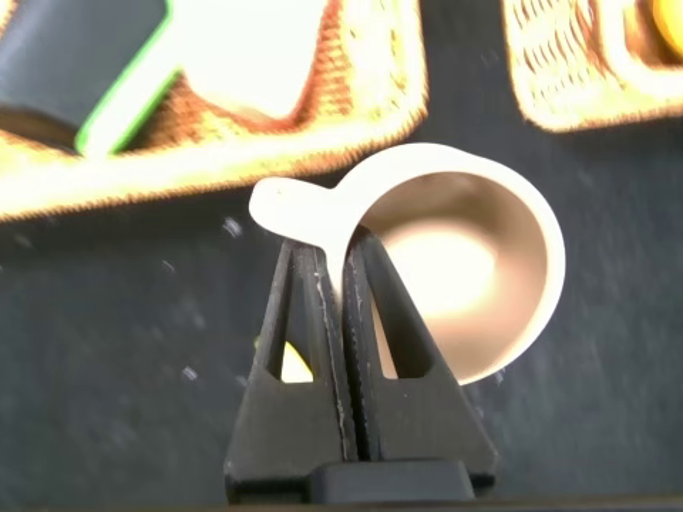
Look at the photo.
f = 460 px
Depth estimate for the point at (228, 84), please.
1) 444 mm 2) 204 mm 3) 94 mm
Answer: 2)
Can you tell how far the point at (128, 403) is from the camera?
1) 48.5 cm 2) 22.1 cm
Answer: 2)
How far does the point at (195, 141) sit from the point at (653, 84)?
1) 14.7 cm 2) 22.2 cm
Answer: 2)
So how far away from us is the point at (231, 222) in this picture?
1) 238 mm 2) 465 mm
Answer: 1)
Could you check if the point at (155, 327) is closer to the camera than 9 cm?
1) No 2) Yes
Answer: 1)
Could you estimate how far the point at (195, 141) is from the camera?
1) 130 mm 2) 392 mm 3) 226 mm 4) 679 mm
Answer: 3)
